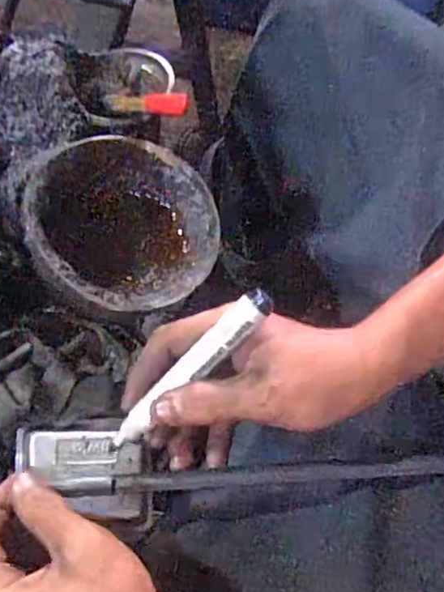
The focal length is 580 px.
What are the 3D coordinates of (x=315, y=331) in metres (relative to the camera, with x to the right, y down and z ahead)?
(0.050, 0.021, 0.333)

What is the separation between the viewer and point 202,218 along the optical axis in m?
0.413

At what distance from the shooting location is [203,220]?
0.412 m

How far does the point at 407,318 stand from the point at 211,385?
0.381 feet

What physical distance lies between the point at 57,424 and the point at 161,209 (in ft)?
0.556

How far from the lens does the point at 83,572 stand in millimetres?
267

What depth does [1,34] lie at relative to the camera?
379mm

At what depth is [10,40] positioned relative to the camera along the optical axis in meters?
0.380

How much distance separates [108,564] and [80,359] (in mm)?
144

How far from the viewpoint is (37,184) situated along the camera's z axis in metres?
0.359

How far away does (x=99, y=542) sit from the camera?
0.920 feet

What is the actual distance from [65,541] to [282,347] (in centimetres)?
15.0

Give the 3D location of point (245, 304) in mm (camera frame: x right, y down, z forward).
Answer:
(11, 5, 306)

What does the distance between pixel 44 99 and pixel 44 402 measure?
0.656 ft

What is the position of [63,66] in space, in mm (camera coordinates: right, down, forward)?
(-112, -159, 401)

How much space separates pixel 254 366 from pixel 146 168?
18.4 centimetres

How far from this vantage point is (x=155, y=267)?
1.350 ft

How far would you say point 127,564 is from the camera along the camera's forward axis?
279mm
